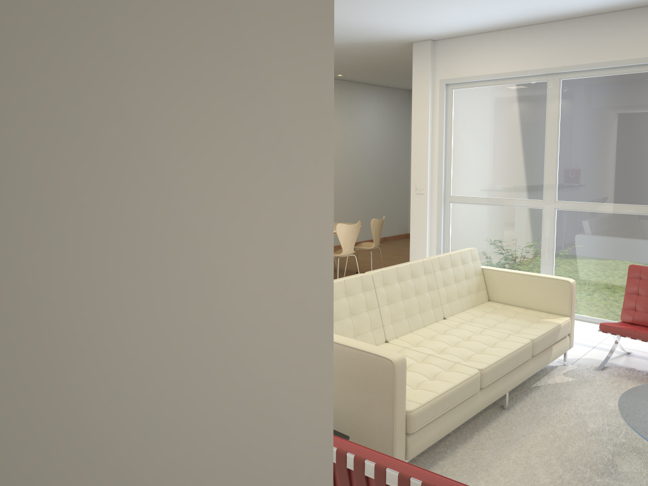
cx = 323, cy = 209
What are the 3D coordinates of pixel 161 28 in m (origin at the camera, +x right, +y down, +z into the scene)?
(-0.05, -0.06, 0.18)

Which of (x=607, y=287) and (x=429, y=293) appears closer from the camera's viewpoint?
(x=429, y=293)

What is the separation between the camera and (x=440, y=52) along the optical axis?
6.89 m

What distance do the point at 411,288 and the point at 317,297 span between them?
413cm

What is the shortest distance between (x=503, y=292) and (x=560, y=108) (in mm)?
2304

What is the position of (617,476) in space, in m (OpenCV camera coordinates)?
(1.59, 1.45, 3.04)

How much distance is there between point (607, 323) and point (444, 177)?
114 inches

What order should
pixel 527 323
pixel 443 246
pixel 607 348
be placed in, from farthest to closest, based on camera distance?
pixel 443 246 → pixel 607 348 → pixel 527 323

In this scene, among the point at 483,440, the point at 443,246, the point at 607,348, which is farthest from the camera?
the point at 443,246

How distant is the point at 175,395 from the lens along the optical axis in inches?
7.8

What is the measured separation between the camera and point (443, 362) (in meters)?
3.57

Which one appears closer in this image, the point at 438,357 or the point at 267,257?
the point at 267,257

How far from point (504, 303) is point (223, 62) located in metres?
5.14

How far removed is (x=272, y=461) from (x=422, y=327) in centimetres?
419

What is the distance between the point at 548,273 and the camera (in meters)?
6.22

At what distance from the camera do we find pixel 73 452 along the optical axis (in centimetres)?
17

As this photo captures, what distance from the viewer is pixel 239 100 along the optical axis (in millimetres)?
210

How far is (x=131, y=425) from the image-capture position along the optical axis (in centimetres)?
19

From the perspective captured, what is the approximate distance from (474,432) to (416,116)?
4.39 meters

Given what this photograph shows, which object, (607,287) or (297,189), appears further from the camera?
(607,287)

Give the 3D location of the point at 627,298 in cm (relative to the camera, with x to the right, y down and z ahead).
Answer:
(264, 77, 487)

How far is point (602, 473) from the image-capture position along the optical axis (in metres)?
3.09

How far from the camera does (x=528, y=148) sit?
630cm
